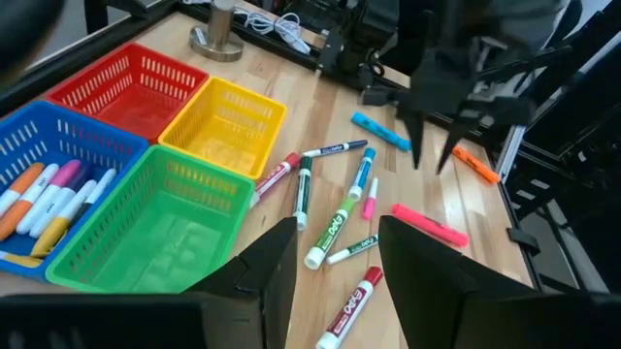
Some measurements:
Operator: Is the pink marker at column 359, row 301 to the left or right of the yellow basket at column 223, row 130 in the image?
Robot: Right
Operator: To steer the gripper toward the green marker at column 315, row 256, which vertical direction in the image is correct?
Robot: Down
Operator: Is the yellow basket at column 223, row 130 down or up from the green marker at column 315, row 256, going by the image?
Robot: Up
Operator: Where is the pink marker at column 359, row 301 vertically in the frame compared to the yellow basket at column 223, row 130, up or down?
Robot: Down
Operator: Assess: does a 0.2 metres forward motion of the gripper take the fingertips past the pink marker at column 359, row 301?
Robot: Yes
